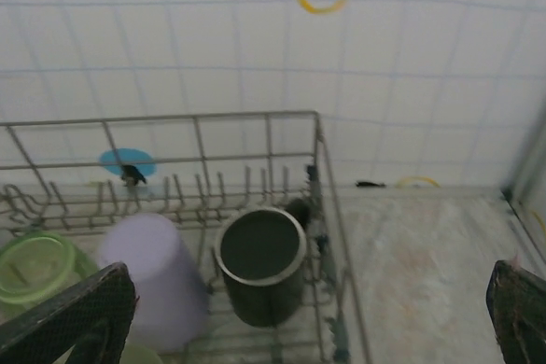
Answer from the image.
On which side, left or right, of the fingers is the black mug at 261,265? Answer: left
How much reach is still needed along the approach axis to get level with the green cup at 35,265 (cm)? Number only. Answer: 17.3
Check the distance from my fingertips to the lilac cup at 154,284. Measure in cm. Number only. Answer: 23.3
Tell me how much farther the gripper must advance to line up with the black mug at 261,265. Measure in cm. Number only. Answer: 16.7
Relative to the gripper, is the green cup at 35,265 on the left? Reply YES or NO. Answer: YES
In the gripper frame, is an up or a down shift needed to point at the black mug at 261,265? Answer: down
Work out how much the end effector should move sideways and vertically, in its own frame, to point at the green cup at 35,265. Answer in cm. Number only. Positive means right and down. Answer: -24.4, 16.4
